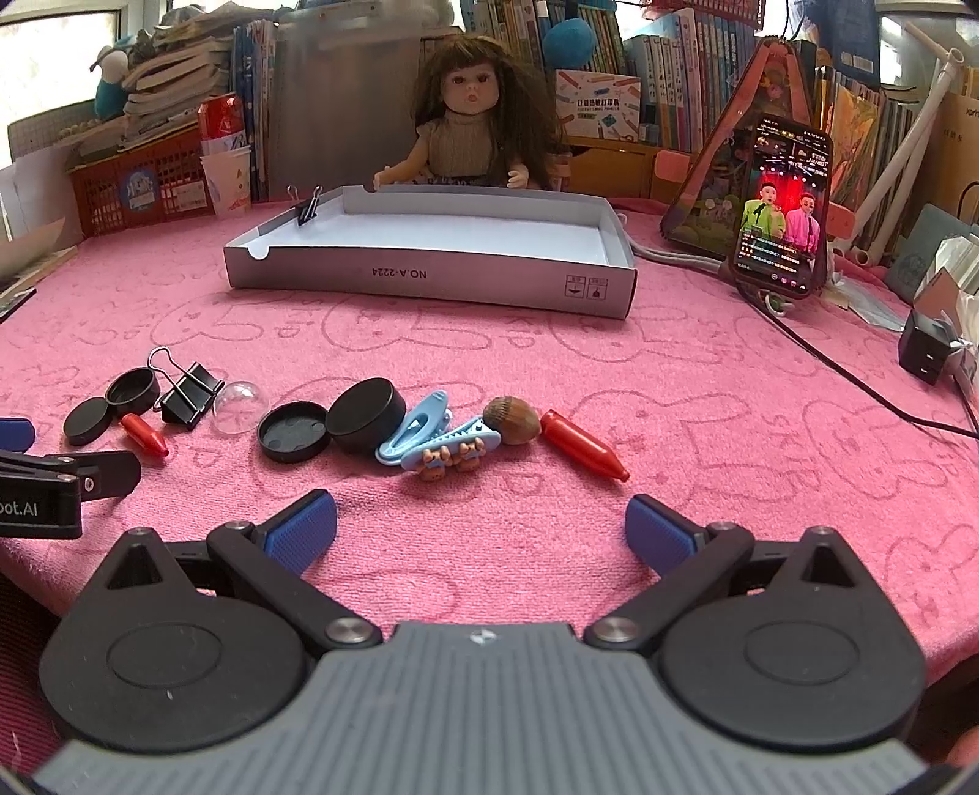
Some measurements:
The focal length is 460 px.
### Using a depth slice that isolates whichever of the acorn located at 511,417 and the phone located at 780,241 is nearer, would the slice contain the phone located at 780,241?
No.

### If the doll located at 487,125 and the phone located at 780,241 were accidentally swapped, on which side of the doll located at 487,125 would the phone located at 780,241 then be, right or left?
Left.

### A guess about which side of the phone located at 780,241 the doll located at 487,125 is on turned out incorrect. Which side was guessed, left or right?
Right.

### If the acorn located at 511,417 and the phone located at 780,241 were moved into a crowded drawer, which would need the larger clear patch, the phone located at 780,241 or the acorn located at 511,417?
The phone.

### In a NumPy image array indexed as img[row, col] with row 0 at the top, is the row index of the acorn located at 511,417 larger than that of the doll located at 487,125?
Yes.

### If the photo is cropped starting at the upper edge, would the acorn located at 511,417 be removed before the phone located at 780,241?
No.

